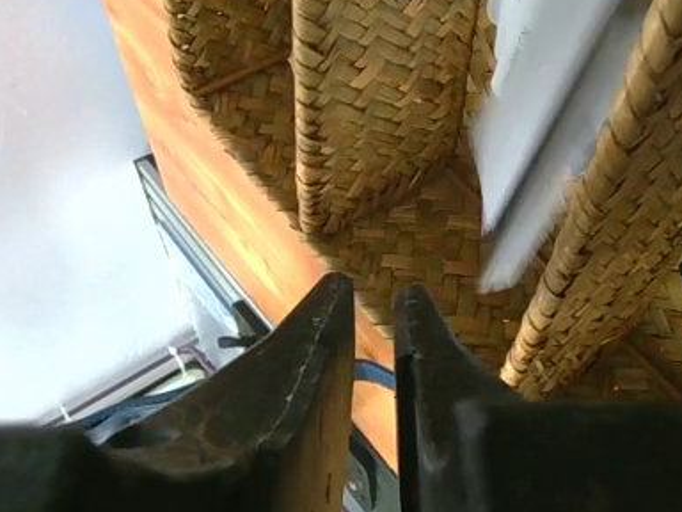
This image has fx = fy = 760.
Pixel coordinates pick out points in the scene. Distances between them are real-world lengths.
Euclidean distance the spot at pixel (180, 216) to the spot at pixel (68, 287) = 0.171 m
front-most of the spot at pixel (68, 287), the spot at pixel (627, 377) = the spot at pixel (627, 377)
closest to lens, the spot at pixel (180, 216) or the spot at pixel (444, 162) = the spot at pixel (444, 162)
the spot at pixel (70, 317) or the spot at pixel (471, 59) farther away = the spot at pixel (70, 317)
